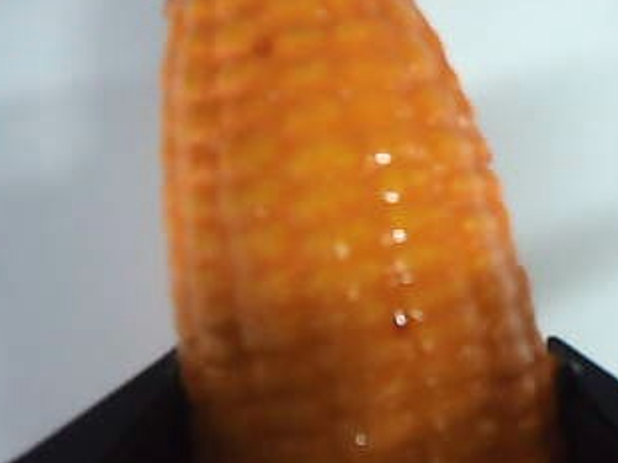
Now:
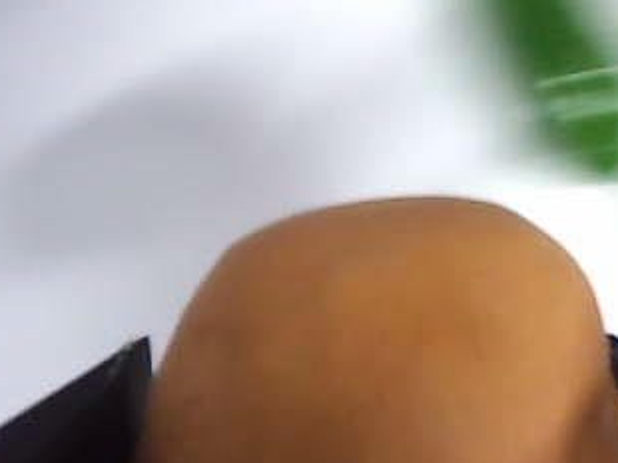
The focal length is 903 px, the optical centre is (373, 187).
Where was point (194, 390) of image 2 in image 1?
moved
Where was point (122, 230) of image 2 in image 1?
out of view
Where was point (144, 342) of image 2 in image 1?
on the gripper
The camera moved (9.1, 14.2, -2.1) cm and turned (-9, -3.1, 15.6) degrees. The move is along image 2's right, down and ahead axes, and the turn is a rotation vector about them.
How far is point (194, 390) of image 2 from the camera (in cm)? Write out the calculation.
Match in image 1: it moved, so can't triangulate
Depth: about 10.2 cm
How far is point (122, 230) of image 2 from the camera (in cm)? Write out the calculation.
Match in image 1: out of view, so can't triangulate
Depth: about 21.9 cm
